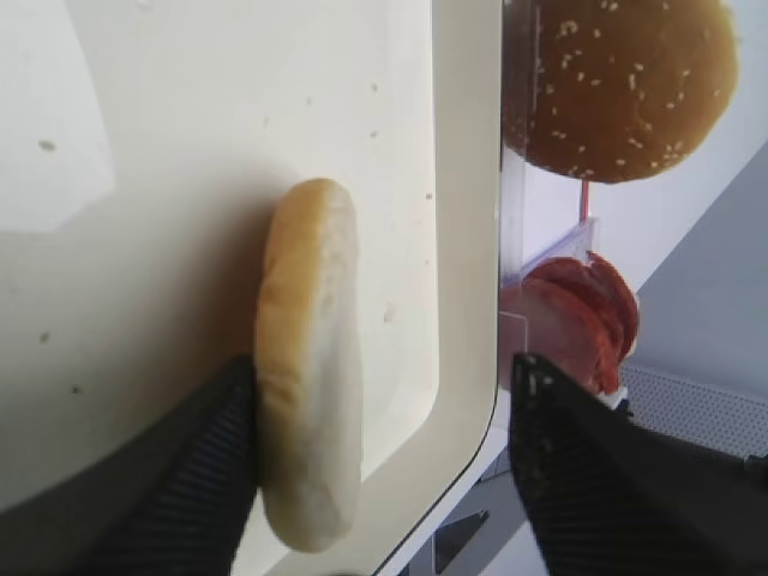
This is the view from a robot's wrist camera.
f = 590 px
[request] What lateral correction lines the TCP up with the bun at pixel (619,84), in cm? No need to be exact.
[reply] right 8 cm
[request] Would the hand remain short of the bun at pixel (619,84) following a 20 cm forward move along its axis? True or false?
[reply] false
